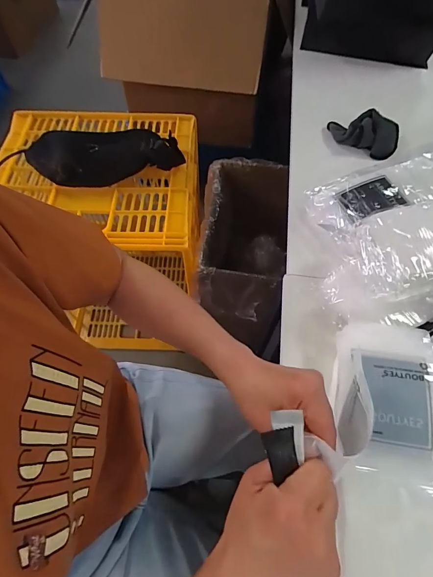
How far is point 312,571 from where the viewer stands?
0.735 feet

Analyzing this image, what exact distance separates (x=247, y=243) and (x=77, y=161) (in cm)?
47.2

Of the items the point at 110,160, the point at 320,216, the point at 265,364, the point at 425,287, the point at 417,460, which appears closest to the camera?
the point at 265,364

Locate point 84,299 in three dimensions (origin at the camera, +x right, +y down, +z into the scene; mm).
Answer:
(-142, 12, 358)

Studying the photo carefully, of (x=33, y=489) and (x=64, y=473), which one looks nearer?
(x=33, y=489)

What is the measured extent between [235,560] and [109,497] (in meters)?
0.229

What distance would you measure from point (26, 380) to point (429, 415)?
1.351ft

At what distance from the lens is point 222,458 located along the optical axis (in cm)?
53.8

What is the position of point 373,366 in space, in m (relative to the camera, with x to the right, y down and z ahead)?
(0.191, 0.095, 0.406)

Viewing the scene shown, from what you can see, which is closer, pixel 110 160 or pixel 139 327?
pixel 139 327

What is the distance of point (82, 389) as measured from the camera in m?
0.341

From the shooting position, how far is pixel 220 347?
33.3 cm

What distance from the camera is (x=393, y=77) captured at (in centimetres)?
82.1

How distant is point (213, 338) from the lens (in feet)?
1.111

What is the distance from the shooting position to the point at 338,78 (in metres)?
0.849

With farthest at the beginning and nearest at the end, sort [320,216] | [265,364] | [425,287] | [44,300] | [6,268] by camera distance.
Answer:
[320,216] → [425,287] → [265,364] → [44,300] → [6,268]

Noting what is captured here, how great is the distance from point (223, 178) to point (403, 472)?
28.32 inches

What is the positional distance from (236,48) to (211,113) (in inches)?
19.26

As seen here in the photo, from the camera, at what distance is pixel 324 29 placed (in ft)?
2.527

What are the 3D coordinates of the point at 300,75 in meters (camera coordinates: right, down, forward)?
(0.223, -0.565, 0.890)

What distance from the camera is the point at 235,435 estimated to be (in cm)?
53.5

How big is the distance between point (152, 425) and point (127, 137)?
551 mm

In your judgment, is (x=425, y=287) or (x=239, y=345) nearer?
(x=239, y=345)
